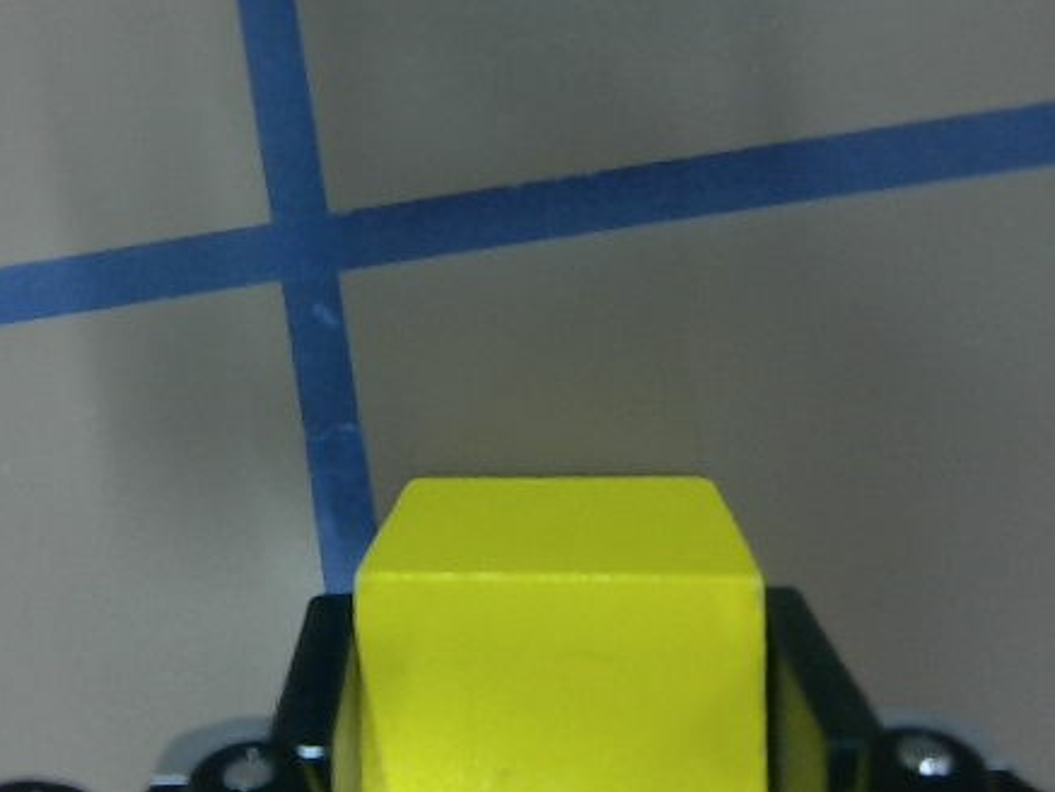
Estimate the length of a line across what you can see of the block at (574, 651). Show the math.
Real span ≈ 4.8 cm
Edge pixels: (358, 651), (764, 651)
Apparent span = 764 - 358 = 406 px
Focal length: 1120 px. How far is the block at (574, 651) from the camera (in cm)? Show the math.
Depth = focal length × real span / apparent span = 1120 × 4.8 / 406 = 13.2 cm
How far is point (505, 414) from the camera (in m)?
0.19
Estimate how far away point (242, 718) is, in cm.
19.3
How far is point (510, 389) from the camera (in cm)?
18.6
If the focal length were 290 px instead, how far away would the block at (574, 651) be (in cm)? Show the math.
Depth = focal length × real span / apparent span = 290 × 4.8 / 406 = 3.4 cm
